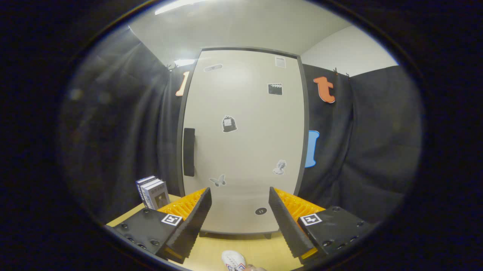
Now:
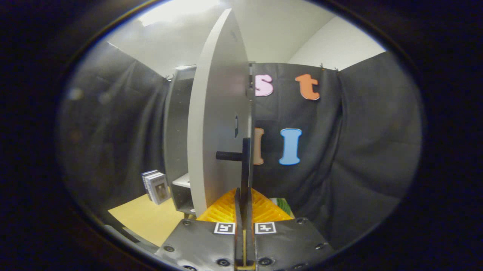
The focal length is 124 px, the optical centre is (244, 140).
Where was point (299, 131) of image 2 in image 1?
[317, 133]
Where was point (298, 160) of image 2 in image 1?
[314, 162]
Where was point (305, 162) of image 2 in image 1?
[321, 164]
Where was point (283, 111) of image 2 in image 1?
hidden
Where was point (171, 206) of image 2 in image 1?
hidden
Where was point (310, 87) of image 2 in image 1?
[327, 90]
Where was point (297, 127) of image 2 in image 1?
[315, 129]
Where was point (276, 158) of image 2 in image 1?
hidden
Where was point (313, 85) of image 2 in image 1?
[329, 88]
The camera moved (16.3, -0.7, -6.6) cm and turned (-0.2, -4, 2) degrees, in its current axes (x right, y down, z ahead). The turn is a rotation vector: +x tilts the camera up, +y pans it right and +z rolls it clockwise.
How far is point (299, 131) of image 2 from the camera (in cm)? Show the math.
Match in image 1: (317, 133)
Lens distortion: too large to triangulate
Depth ~ 73.9 cm
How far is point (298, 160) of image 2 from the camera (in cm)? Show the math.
Match in image 1: (314, 162)
Lens distortion: too large to triangulate
Depth ~ 75.1 cm
